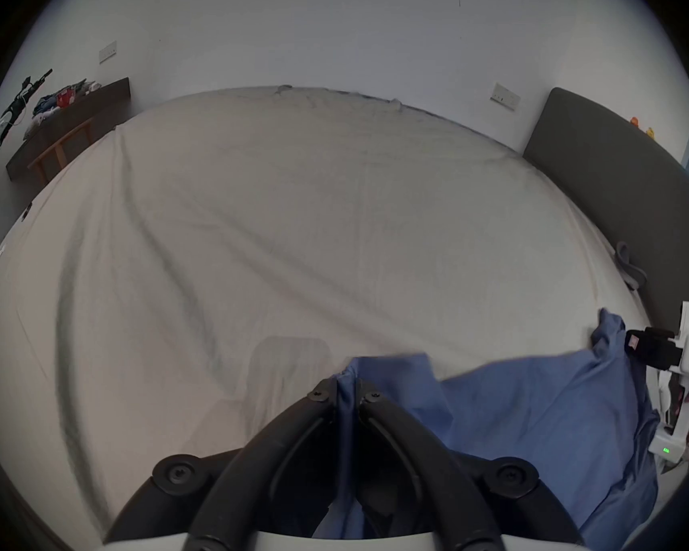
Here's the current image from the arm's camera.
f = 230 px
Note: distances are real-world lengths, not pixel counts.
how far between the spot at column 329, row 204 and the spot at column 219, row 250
Roughly 4.6 inches.
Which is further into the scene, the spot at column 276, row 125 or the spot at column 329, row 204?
The spot at column 276, row 125.
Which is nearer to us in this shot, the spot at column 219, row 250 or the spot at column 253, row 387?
The spot at column 253, row 387.
